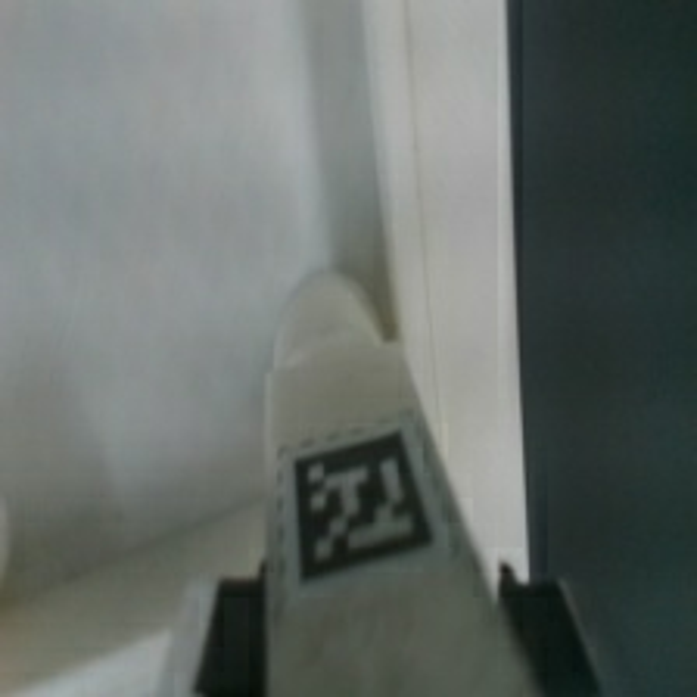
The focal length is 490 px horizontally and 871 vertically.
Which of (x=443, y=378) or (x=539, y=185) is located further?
(x=539, y=185)

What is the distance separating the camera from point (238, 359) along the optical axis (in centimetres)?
14.2

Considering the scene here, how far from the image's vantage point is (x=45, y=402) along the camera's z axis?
0.140 metres

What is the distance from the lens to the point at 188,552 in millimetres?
145

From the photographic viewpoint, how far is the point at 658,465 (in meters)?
0.166

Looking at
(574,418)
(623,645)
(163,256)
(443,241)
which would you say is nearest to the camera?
(443,241)

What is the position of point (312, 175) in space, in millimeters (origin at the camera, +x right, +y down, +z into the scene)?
(-11, -26, 133)

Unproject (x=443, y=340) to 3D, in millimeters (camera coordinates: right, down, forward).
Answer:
(22, 0, 119)

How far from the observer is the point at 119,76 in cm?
12.4

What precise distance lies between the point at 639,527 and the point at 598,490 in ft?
0.063

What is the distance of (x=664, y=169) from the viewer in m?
0.144

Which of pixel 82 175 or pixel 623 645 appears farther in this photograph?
pixel 623 645

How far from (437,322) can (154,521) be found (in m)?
0.093

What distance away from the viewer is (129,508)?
0.488ft

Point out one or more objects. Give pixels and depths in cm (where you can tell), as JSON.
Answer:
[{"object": "black table", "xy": [608, 281], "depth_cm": 15.0}, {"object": "white panel", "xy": [157, 281], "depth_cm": 13.6}, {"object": "leg", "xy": [359, 468]}]

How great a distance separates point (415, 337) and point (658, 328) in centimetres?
8.9

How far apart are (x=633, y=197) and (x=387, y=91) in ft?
0.278

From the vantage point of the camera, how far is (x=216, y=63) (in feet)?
0.412
